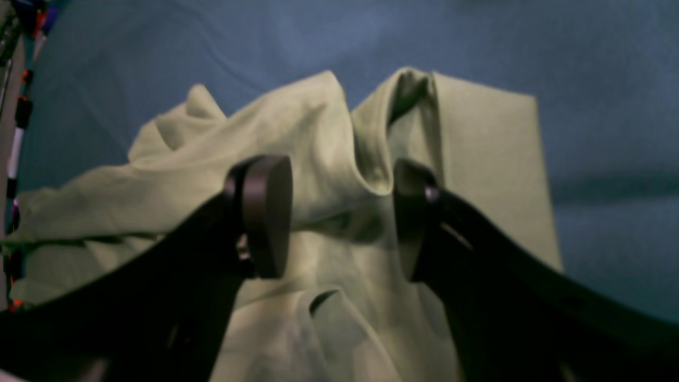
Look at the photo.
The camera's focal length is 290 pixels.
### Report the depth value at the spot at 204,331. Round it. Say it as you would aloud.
three inches

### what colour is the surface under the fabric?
dark greyish blue

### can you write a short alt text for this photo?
a robot gripper's two dark fingers reach over a crumpled piece of pale fabric on a blue surface.

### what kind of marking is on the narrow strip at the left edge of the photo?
it has alternating dark and light bands, with some red in places.

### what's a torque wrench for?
it tightens a bolt or nut to a specific torque so it's not too loose or too tight.

